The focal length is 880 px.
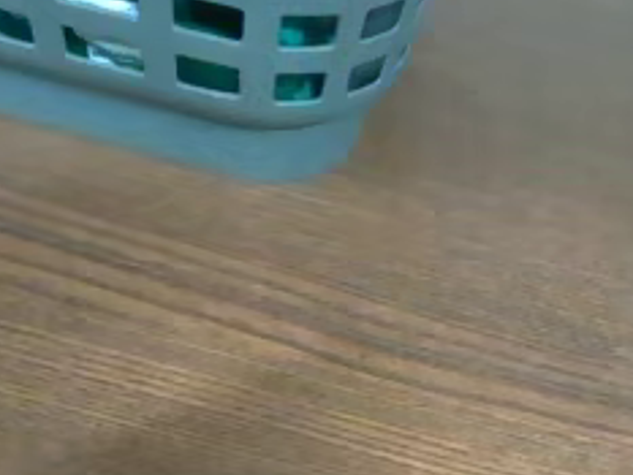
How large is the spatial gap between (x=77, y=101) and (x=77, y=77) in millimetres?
17

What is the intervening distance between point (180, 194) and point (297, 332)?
7.3 centimetres

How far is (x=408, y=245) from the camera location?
1.043ft

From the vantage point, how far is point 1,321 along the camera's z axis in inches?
10.98

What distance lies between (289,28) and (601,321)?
0.147 meters

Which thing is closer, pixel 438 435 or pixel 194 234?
pixel 438 435

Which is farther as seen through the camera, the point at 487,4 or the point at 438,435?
the point at 487,4

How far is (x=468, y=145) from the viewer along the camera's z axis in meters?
0.362

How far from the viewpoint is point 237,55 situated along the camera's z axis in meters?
0.275

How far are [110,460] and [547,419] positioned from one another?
13.0 centimetres

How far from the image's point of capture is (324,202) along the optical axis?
329mm

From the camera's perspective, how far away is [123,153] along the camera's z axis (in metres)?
0.335

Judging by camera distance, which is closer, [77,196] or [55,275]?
[55,275]

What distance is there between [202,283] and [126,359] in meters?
0.037

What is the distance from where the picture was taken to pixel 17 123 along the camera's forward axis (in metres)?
0.340

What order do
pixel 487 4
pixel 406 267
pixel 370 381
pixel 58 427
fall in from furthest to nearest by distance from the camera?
pixel 487 4, pixel 406 267, pixel 370 381, pixel 58 427

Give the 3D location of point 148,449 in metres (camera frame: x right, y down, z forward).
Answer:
(-0.046, 0.059, 0.253)

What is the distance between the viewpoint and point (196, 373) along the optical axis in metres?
0.272

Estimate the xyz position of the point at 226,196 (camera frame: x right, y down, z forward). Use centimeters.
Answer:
(-3.1, -1.5, 32.5)

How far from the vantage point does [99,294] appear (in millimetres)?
289

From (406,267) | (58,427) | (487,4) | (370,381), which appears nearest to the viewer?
(58,427)

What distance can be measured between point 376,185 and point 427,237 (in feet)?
0.101

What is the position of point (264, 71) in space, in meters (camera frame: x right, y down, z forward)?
(-0.015, -0.052, 0.278)
